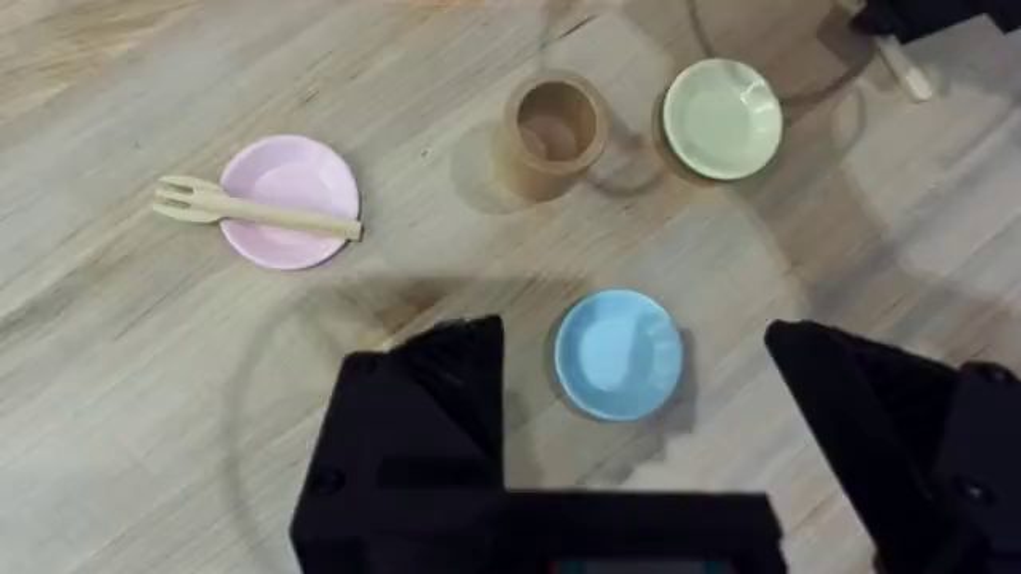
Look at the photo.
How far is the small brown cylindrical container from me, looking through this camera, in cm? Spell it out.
thirty-six centimetres

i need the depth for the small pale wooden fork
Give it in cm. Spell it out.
thirty-three centimetres

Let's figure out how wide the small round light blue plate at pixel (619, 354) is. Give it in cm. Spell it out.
eight centimetres

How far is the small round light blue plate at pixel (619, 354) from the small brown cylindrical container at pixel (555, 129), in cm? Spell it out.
fourteen centimetres

